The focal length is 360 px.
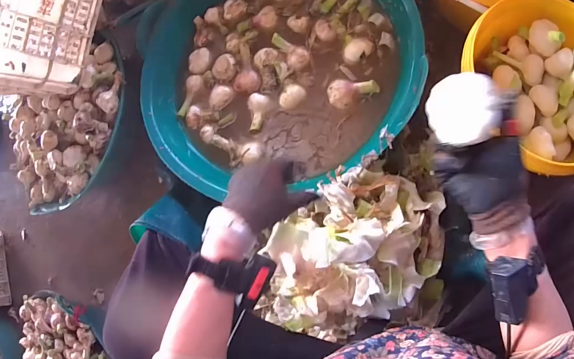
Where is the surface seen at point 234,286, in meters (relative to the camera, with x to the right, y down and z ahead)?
(-0.059, 0.118, 0.379)

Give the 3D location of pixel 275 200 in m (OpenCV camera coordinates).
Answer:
(-0.013, 0.024, 0.405)

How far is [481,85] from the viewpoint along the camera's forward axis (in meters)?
0.246

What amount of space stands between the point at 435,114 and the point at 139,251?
478 millimetres

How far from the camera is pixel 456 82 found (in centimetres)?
26.3

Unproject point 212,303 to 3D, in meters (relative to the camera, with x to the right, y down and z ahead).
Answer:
(-0.080, 0.130, 0.354)

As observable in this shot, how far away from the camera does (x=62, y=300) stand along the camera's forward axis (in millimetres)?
772

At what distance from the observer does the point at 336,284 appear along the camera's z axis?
0.489m

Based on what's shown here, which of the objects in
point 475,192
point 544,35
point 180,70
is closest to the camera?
point 475,192

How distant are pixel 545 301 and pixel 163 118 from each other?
0.714 meters

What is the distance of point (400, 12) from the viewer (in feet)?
1.827

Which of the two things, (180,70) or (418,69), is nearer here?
(418,69)

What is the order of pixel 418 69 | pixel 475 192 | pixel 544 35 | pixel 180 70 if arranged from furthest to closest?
pixel 180 70 > pixel 418 69 > pixel 544 35 > pixel 475 192

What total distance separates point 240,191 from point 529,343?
0.363m

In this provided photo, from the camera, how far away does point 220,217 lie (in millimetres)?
382

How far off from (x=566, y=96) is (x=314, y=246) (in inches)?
17.97

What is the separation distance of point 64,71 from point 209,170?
0.380 meters

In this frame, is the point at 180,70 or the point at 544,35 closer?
the point at 544,35

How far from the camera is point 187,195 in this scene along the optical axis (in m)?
0.700

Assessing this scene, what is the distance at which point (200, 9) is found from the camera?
0.707m

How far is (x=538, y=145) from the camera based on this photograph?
41.5 cm

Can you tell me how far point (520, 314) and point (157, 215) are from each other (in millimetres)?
575
